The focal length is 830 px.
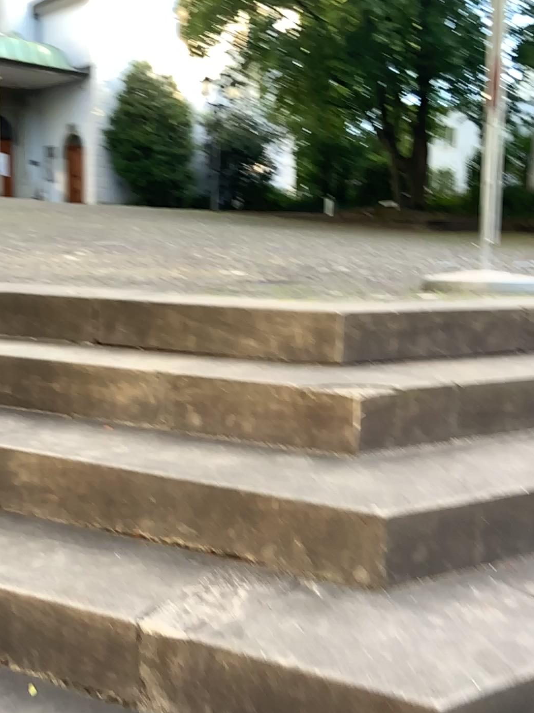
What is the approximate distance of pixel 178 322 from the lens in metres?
2.43

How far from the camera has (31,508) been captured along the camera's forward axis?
1831 millimetres

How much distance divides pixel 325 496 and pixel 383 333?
864mm

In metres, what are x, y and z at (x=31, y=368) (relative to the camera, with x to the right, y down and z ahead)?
(-0.65, 0.03, 2.31)

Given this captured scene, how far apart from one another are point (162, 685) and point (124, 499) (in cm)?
47

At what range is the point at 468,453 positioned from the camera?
5.93 feet

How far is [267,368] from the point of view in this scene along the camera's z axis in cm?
214

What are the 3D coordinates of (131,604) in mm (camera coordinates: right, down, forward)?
(-231, 423, 1401)

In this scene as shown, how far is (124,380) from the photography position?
2.17m

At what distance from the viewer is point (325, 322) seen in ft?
7.60

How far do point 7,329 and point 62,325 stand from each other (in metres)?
0.17

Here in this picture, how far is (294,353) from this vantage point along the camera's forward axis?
2272 mm

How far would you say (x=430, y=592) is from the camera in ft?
4.62

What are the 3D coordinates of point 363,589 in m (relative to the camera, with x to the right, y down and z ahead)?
(0.18, 0.42, 1.49)

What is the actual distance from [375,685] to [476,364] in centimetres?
130

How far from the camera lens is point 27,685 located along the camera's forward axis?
1.42m

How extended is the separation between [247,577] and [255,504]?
15 centimetres
